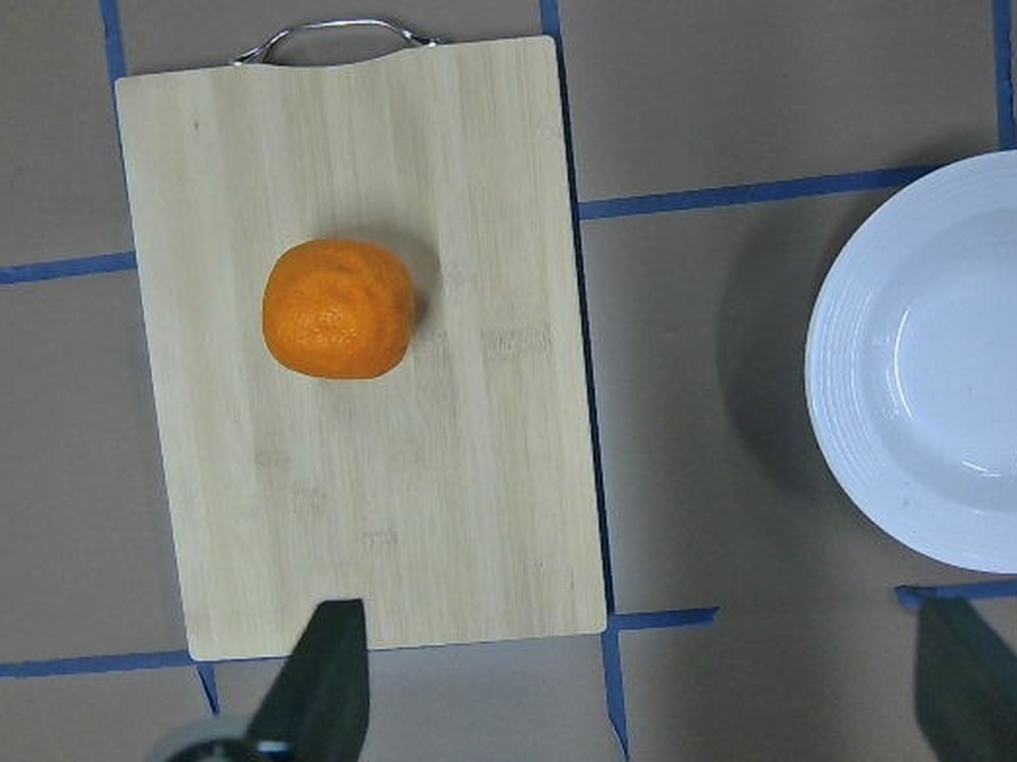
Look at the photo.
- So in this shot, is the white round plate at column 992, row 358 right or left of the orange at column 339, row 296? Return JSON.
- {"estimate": "right"}
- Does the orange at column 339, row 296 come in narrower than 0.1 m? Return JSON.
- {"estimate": true}
